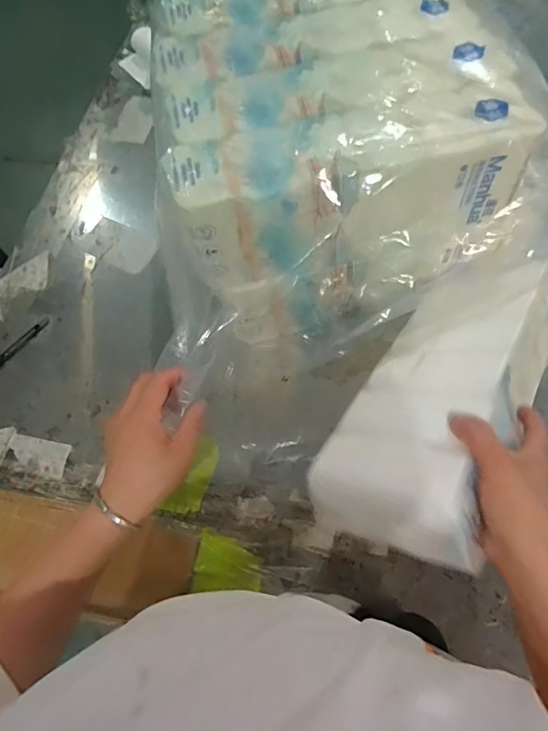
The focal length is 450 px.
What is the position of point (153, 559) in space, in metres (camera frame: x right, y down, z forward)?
(-0.142, 0.231, 0.537)

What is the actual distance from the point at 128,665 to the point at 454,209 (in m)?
0.507

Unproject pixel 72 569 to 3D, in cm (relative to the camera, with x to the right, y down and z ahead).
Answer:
(-15.4, 15.8, 35.1)

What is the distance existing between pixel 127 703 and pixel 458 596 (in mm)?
405

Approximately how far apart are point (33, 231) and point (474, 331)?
74.6 cm

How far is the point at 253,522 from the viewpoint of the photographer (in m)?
0.553

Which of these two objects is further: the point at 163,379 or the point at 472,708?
the point at 163,379

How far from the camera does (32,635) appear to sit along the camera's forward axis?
332mm

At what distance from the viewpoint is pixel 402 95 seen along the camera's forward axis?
18.66 inches

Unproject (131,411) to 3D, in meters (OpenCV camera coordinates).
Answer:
(-0.117, 0.039, 0.376)

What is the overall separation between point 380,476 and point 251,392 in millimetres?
287

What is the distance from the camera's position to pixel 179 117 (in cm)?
48.9

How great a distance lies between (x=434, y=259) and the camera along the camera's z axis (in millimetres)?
580

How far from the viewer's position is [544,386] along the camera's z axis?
58.1cm

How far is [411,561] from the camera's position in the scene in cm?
51.1

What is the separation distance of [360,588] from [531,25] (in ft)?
3.528

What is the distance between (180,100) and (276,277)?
21.6cm

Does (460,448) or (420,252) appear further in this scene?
(420,252)

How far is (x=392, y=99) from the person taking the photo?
1.552 feet

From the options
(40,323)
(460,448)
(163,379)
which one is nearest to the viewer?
(460,448)

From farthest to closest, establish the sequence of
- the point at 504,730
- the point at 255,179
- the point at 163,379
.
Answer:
the point at 255,179, the point at 163,379, the point at 504,730

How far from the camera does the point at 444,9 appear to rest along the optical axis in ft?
1.723

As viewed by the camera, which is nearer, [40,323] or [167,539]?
[167,539]
